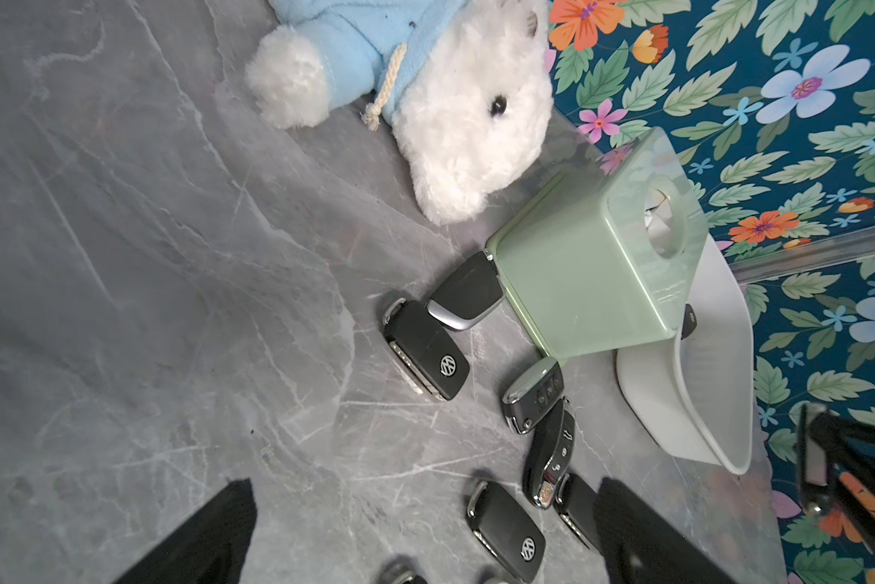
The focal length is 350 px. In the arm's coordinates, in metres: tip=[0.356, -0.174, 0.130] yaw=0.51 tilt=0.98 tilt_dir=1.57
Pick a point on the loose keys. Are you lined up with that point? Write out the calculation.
Loose keys: at (423, 357)
Where the gripper would land if lowered straight down: (303, 467)
Error right in the image ≈ 0.062 m
Error up in the image ≈ 0.057 m
Image right, in the arm's axes = (cos(yaw), sin(yaw)) = (cos(0.51), sin(0.51)) = (0.873, 0.488)
Image up, in the arm's axes = (-sin(yaw), cos(yaw)) = (-0.488, 0.873)
Move = error right · image right + error up · image up = 0.062 · (0.873, 0.488) + 0.057 · (-0.488, 0.873) = (0.026, 0.080) m
New position = tip + move = (0.356, -0.174) + (0.026, 0.080) = (0.382, -0.094) m
Length of the move = √(0.026² + 0.080²) = 0.084 m
Lined up (within 0.02 m)? 0.084 ≥ 0.02, so no
